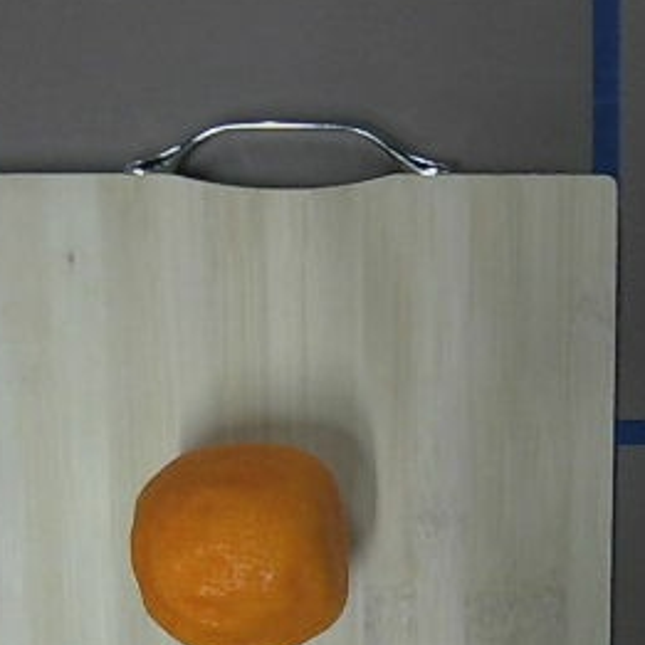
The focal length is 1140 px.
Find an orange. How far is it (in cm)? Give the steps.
Position in the image: (240, 522)
Endpoints: (132, 549), (347, 549)
Size in pixels = 347 - 132 = 215 px
Actual size ~ 6.6 cm
Depth = focal length * actual size / size in pixels = 1140 * 6.6 / 215 = 35.0 cm
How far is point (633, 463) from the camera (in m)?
0.391
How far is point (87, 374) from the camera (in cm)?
39.4
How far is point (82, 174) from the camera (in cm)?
37.9
